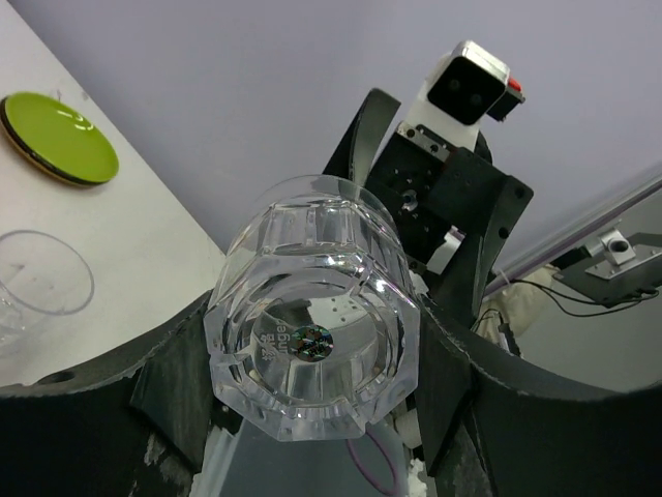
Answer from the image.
Query: the depth at the spot at x=292, y=386?
Result: about 0.125 metres
Query: Checking: how far is the spot at x=308, y=151 from the spot at x=292, y=386?
Result: about 0.701 metres
Query: which one is more distant the plate seen at x=57, y=138 or the spot at x=308, y=151
Result: the spot at x=308, y=151
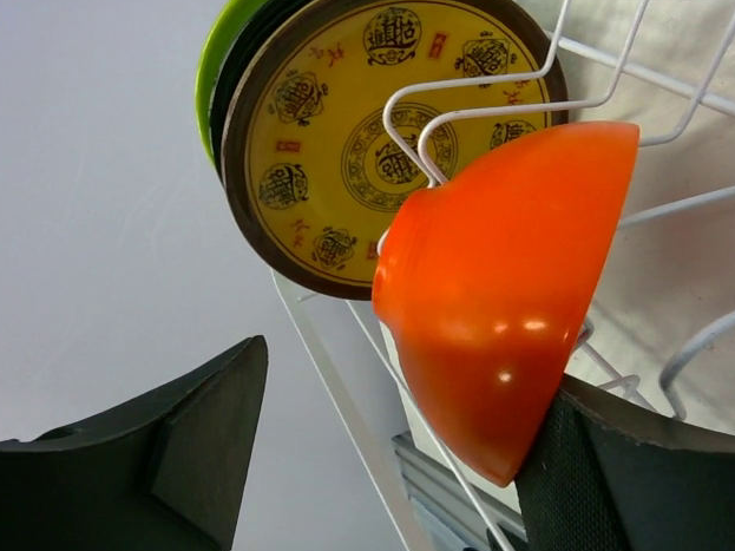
Query: the depth at the orange bowl seen at x=500, y=289?
Result: about 0.094 metres
Query: Checking: how far is the spot at x=97, y=269 from the orange bowl seen at x=500, y=289?
Result: about 0.465 metres
Query: which one is more distant the spot at x=84, y=494 or the spot at x=551, y=201
Result: the spot at x=551, y=201
